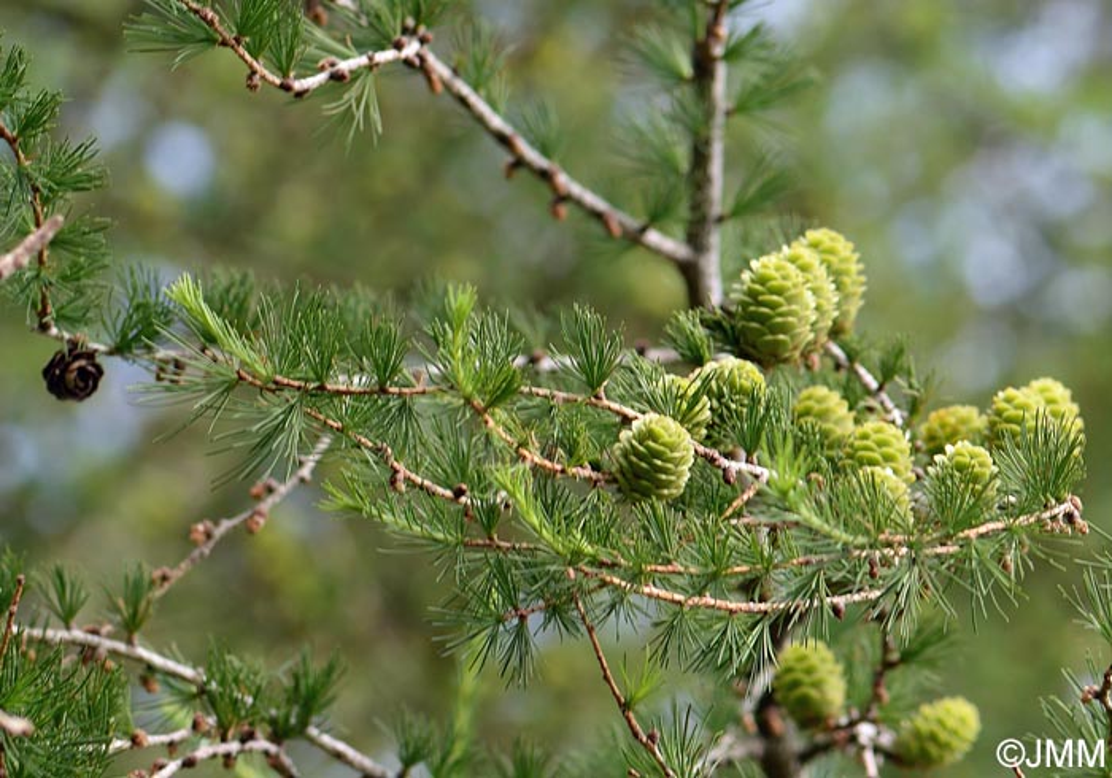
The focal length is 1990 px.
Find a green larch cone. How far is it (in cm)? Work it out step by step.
Pixel: (774, 310)
Edges: (769, 254), (777, 362)
Apparent size = sqrt((777 - 769)^2 + (362 - 254)^2) = 108 px
Real size: about 2.7 cm
Depth = focal length * real size / apparent size = 1990 * 2.7 / 108 = 49.8 cm
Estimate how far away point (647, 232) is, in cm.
62.0
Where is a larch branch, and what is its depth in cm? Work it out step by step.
Pixel: (242, 518)
Edges: (154, 591), (331, 443)
Apparent size = sqrt((331 - 154)^2 + (591 - 443)^2) = 231 px
Real size: about 6.2 cm
Depth = focal length * real size / apparent size = 1990 * 6.2 / 231 = 53.4 cm
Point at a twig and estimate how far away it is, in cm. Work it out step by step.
Pixel: (729, 604)
Edges: (577, 569), (879, 597)
Apparent size = sqrt((879 - 577)^2 + (597 - 569)^2) = 303 px
Real size: about 6.7 cm
Depth = focal length * real size / apparent size = 1990 * 6.7 / 303 = 44.0 cm
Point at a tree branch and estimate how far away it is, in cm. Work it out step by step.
Pixel: (553, 170)
Edges: (420, 62), (683, 265)
Apparent size = sqrt((683 - 420)^2 + (265 - 62)^2) = 332 px
Real size: about 10.0 cm
Depth = focal length * real size / apparent size = 1990 * 10.0 / 332 = 59.9 cm
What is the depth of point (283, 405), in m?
0.45
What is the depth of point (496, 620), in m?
0.45
